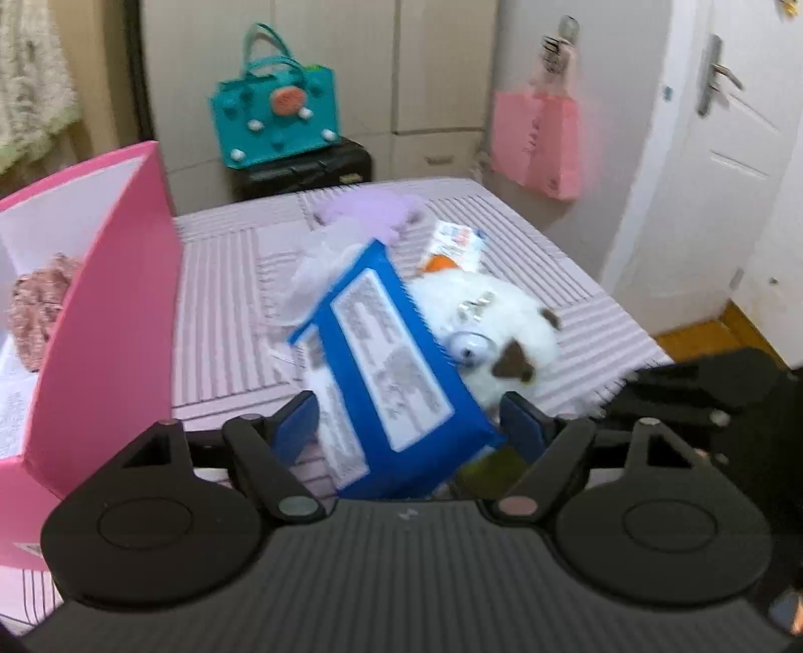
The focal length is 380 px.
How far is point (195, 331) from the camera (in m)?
0.232
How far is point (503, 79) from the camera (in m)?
1.031
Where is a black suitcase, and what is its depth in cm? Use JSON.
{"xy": [341, 164], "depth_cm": 85.8}
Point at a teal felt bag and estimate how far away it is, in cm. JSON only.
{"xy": [282, 112], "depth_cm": 72.8}
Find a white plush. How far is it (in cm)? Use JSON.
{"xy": [514, 314], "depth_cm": 17.1}
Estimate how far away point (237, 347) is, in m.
0.226
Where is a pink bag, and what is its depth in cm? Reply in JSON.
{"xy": [536, 130], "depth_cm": 87.5}
